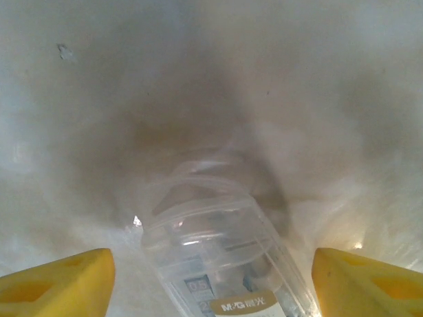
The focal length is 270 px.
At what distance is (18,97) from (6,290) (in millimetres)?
57

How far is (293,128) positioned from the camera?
0.077 meters

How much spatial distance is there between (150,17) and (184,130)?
0.032 metres

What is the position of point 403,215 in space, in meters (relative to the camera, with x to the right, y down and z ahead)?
(0.059, 0.018, 0.083)

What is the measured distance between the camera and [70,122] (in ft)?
0.285

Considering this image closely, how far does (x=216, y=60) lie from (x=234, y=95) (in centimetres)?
1.0

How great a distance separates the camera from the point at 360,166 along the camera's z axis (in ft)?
0.257

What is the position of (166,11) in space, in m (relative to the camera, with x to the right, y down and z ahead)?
(-0.012, -0.038, 0.069)

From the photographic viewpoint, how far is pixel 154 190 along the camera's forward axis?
0.304 feet

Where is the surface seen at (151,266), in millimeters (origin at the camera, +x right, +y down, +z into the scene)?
(-24, 44, 109)

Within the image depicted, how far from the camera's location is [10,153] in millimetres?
96

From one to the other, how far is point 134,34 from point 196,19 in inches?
0.68

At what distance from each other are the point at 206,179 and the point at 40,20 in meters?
0.066

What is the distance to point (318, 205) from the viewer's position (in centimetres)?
8.6

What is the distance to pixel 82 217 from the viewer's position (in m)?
0.103

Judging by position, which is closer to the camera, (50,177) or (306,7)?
(306,7)

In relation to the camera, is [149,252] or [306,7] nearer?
[306,7]

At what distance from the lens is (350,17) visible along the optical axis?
63 millimetres

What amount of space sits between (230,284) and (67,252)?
72 mm

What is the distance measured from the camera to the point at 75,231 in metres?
0.107

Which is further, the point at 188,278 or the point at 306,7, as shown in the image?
the point at 188,278
